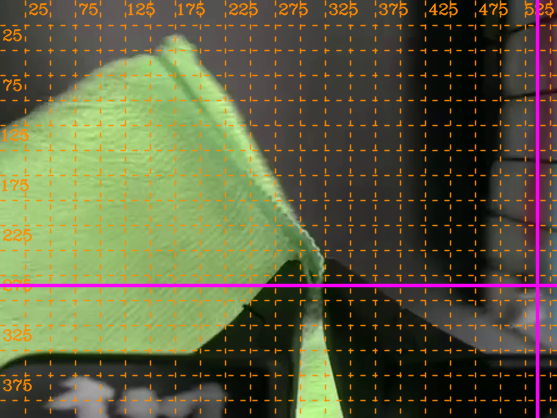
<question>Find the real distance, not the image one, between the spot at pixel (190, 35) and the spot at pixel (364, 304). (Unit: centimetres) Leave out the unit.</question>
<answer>10.7</answer>
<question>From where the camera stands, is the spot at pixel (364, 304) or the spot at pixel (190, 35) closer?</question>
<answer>spot at pixel (364, 304)</answer>
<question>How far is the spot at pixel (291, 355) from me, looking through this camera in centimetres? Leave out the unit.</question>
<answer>6.1</answer>
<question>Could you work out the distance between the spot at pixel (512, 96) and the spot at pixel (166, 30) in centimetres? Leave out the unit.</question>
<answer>14.4</answer>
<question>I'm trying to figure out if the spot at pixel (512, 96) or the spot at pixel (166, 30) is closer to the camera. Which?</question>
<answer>spot at pixel (166, 30)</answer>
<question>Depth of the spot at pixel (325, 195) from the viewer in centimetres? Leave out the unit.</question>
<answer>16.3</answer>
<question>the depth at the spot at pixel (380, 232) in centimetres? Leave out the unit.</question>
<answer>17.9</answer>
